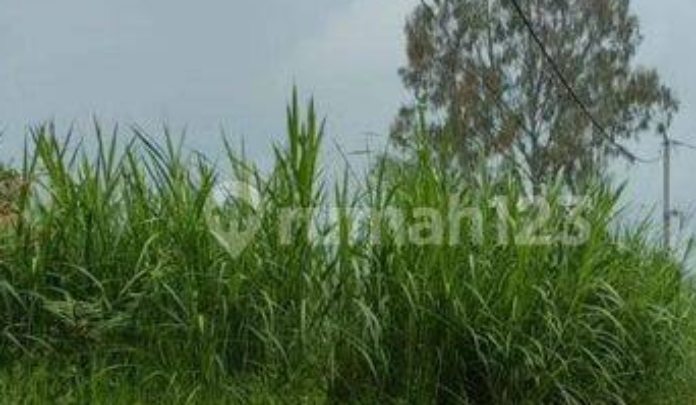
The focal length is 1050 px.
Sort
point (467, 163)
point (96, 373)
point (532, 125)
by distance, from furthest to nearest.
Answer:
point (532, 125) → point (467, 163) → point (96, 373)

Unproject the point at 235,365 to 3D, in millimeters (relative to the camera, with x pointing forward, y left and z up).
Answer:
(5022, 535, -776)

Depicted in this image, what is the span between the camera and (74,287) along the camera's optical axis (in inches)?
196

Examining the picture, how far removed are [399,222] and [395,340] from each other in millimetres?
662

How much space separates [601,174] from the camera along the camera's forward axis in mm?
7014

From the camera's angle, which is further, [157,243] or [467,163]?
[467,163]

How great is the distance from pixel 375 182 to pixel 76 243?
1.65m

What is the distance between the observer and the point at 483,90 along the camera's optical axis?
2268 cm

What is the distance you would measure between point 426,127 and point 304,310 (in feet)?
5.17

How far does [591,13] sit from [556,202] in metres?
18.4

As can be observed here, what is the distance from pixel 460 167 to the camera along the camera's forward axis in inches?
246

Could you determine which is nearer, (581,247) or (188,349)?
(188,349)

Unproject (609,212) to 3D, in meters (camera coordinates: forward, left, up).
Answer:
(6.60, -1.66, -0.06)

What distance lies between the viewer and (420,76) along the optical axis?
2355cm

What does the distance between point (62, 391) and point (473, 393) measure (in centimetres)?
212

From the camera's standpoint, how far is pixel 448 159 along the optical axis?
6.17m

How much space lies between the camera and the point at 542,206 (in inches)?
248

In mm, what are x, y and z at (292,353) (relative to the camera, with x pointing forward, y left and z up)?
(5026, 265, -720)

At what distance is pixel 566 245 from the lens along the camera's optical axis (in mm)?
6127

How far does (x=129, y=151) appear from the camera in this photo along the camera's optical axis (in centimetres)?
543

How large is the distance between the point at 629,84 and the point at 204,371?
67.5 ft

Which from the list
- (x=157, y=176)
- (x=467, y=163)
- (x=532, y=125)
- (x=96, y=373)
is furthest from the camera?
(x=532, y=125)

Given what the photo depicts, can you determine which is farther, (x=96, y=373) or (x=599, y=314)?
(x=599, y=314)
